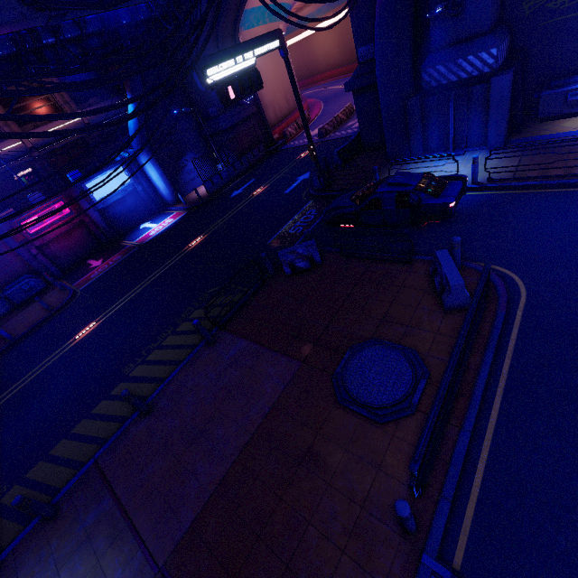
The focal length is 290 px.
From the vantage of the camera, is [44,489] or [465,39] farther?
[465,39]

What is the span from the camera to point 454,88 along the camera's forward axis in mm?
12766

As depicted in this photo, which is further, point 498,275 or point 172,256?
point 172,256

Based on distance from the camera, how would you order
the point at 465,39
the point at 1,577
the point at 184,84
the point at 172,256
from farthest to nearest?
the point at 184,84 → the point at 172,256 → the point at 465,39 → the point at 1,577

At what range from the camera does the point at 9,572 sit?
6465 millimetres

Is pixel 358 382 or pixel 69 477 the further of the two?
pixel 69 477

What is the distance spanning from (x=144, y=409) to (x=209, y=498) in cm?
349

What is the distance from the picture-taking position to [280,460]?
20.3 ft

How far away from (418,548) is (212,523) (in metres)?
3.81

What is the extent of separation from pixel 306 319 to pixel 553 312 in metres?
6.08

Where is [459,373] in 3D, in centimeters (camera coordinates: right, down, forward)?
(362, 179, 614)

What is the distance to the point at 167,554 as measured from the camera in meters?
5.62

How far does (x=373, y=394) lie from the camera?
6.44 meters

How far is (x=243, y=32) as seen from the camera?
82.8 feet

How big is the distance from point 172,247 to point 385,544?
17919 mm

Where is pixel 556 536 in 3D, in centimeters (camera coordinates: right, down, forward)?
(391, 361, 422)

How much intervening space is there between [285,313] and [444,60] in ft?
42.6

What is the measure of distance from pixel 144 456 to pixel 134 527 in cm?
154

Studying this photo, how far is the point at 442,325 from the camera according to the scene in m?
7.23

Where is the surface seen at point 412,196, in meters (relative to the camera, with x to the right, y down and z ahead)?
(4.16, -3.12, 9.74)

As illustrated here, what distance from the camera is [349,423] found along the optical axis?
626 cm

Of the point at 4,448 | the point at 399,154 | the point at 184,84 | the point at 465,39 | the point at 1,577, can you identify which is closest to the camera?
the point at 1,577

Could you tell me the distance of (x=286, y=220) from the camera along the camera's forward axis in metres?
15.5
